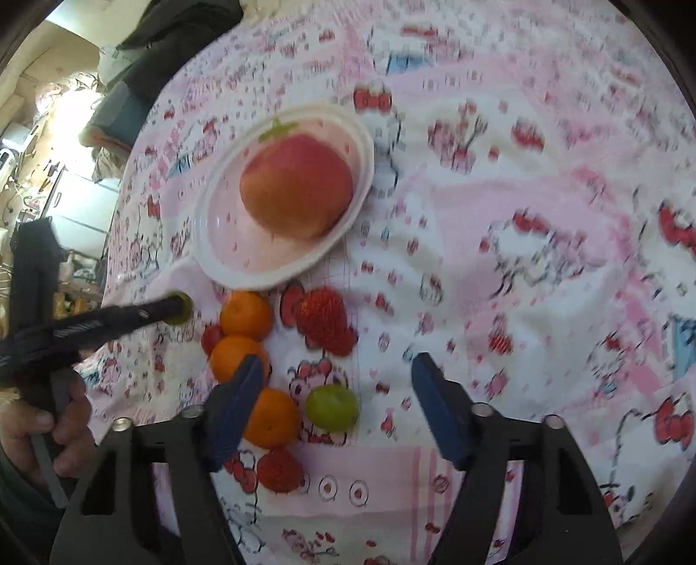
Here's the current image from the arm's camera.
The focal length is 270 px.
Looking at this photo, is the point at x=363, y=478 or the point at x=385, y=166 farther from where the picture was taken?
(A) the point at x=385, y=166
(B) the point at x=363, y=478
(A)
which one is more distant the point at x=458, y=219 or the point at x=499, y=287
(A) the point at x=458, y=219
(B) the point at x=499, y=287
(A)
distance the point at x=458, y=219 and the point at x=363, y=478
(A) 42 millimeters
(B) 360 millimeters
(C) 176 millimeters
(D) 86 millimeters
(C)
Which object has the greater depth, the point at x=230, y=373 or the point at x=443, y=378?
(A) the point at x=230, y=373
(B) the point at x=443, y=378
(A)
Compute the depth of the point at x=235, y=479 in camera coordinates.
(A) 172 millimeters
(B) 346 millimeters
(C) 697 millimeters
(A)
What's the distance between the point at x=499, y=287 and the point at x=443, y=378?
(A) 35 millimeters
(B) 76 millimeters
(B)
